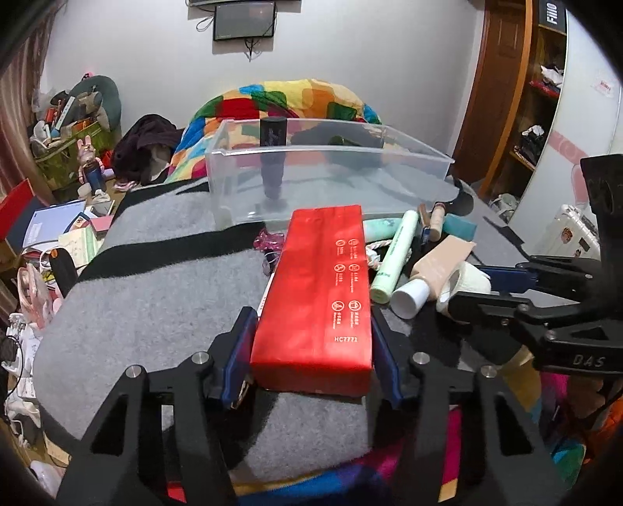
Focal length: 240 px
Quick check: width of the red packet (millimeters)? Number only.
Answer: 52
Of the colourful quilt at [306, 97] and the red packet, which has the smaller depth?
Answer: red packet
